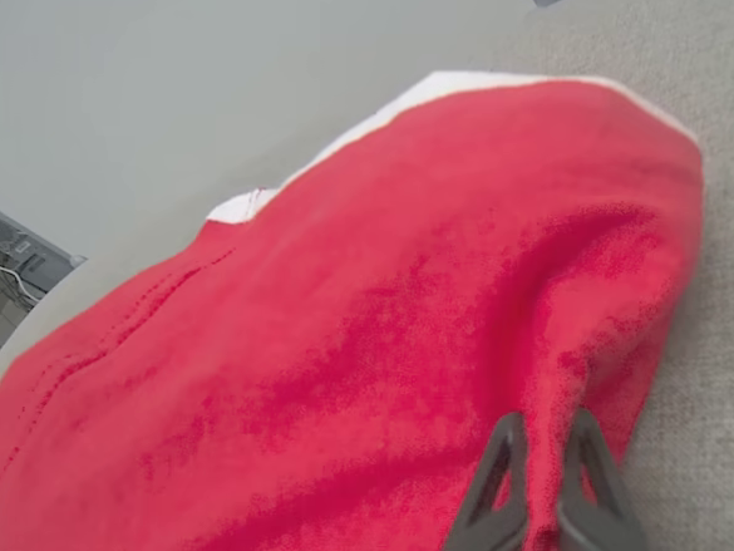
Okay, the spot at pixel (162, 192) versus the spot at pixel (614, 3): which one's closer to the camera?
A: the spot at pixel (614, 3)
B: the spot at pixel (162, 192)

A

Let me check the distance from the spot at pixel (163, 48) to the spot at pixel (133, 197).
A: 577 mm
B: 2791 mm
C: 262 mm
D: 1269 mm

C

Tell me the depth offset from the spot at pixel (163, 48) to the spot at pixel (176, 171).
A: 30 mm
B: 64 mm
C: 293 mm
D: 138 mm

D

does the camera sit more than 2000 mm from the spot at pixel (63, 68)
A: Yes
B: No

B

how far away is the spot at pixel (162, 192) from the spot at pixel (614, 3)
A: 790 mm
B: 1453 mm

A

the depth at the spot at pixel (133, 197)?
A: 984 mm
B: 1615 mm

A

Quick check: how far is the spot at pixel (63, 68) from the spot at pixel (172, 162)?
A: 94 mm
B: 223 mm
C: 145 mm

C

